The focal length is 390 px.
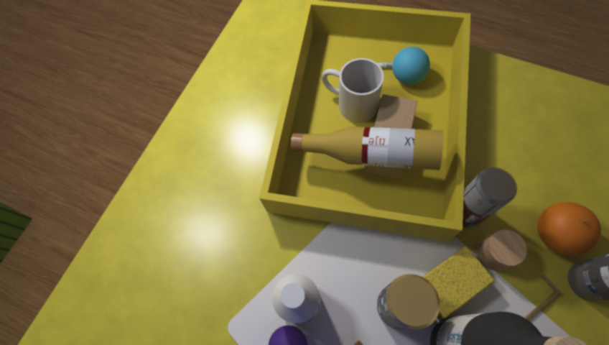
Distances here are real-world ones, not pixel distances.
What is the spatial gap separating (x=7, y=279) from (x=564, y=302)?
1803 mm

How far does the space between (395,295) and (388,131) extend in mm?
237

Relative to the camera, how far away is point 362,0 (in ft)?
6.232

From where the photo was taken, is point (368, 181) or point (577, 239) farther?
point (368, 181)

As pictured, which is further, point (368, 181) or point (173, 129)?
point (173, 129)

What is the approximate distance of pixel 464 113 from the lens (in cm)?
62.5

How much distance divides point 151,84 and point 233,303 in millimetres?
1462

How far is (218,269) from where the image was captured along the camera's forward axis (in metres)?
0.636

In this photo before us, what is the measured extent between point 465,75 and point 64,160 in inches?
65.61

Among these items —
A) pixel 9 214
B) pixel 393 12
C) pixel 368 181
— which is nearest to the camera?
pixel 368 181

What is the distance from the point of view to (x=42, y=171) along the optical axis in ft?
5.482

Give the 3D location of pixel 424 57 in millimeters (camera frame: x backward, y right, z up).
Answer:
(-682, 209, 201)

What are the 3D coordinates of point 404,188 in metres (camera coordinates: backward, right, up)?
(-0.660, 0.170, -0.027)

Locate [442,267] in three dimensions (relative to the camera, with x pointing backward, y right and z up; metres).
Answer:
(-0.576, 0.204, -0.140)

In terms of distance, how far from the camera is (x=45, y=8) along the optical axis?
2.029 metres

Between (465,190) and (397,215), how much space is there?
0.351 ft

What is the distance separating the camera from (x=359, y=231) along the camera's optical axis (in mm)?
641

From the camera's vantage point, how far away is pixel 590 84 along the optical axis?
0.714 meters

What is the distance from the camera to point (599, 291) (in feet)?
1.749

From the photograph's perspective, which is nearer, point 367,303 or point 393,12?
point 367,303

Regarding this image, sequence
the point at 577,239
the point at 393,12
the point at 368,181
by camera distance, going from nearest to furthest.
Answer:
the point at 577,239 < the point at 368,181 < the point at 393,12

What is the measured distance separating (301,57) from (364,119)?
0.162 m

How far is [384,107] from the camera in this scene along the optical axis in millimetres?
668
